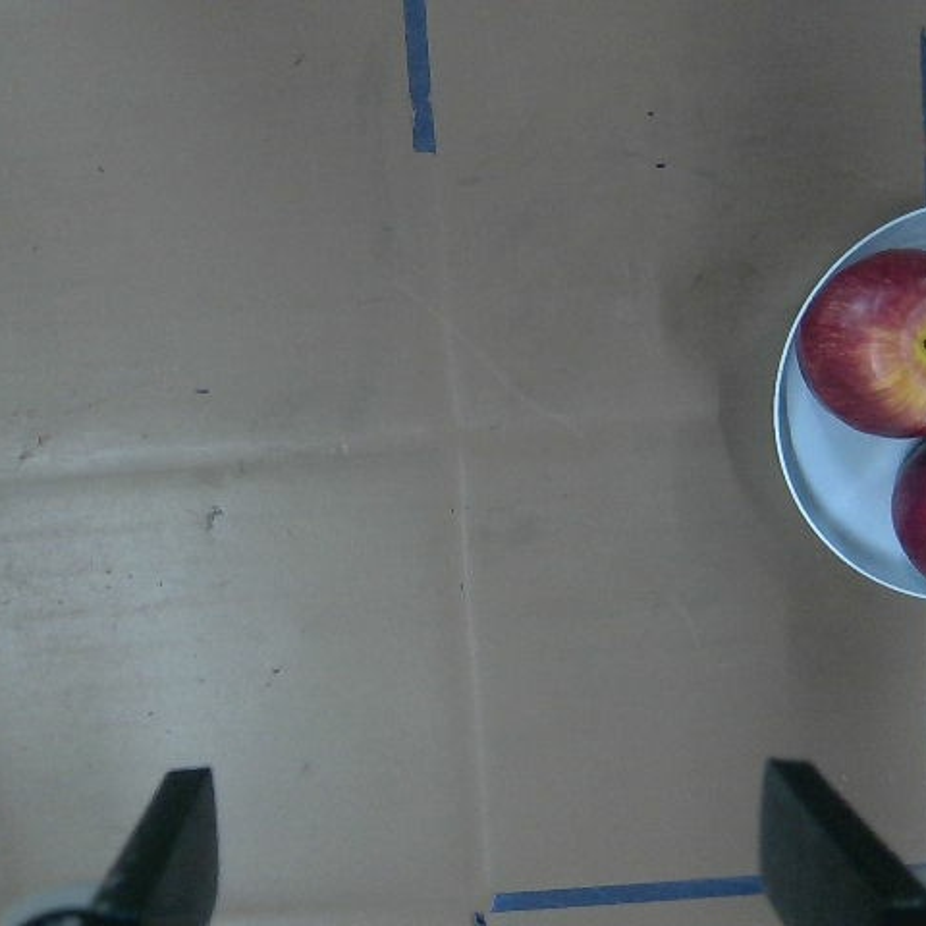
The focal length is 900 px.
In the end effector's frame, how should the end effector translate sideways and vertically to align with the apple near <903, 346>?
7.0 in to the right, 3.2 in up
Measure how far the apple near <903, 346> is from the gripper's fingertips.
approx. 11.1 in
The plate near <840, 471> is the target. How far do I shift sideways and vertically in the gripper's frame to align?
7.2 in to the right, 1.0 in up
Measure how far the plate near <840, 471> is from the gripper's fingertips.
approx. 12.6 in
